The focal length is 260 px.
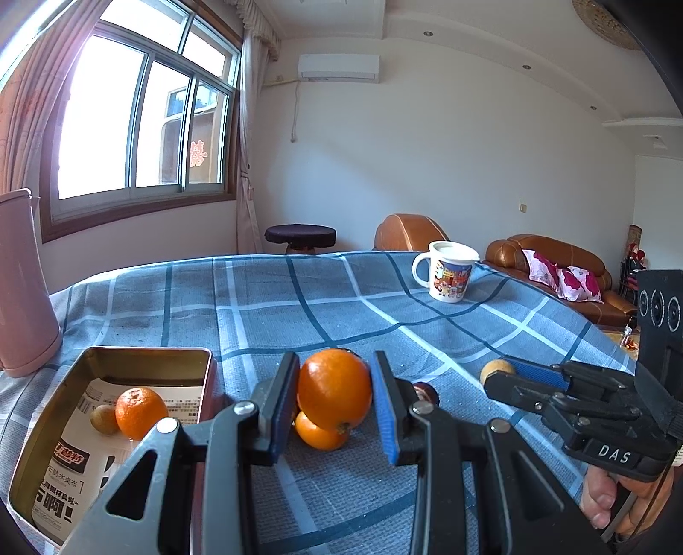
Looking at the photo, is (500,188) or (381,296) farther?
(500,188)

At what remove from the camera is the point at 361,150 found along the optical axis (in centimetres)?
219.3

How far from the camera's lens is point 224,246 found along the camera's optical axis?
6.904 ft

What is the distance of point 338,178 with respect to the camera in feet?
7.611

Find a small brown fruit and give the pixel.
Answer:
(103, 419)

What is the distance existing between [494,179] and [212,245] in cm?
274.2

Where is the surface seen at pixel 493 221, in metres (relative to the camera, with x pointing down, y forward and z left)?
(-0.735, 2.287, -1.662)

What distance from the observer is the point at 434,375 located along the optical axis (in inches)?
10.12

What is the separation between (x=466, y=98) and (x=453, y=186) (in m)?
1.013

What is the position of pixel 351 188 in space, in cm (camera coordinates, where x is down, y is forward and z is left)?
(-99.0, 234.1, -17.1)

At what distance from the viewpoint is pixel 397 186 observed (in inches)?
90.15

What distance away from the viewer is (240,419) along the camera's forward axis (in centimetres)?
7.0

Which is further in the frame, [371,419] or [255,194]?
[255,194]

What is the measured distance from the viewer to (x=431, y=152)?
211.9cm

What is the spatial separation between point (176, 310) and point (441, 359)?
350 millimetres

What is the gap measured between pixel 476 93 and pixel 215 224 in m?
2.847

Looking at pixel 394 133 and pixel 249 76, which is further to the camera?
pixel 394 133

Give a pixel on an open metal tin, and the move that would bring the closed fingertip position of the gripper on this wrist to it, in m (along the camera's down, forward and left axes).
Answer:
[141,359], offset (0.028, 0.059, 0.180)

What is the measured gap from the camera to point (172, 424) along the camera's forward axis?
0.063 meters
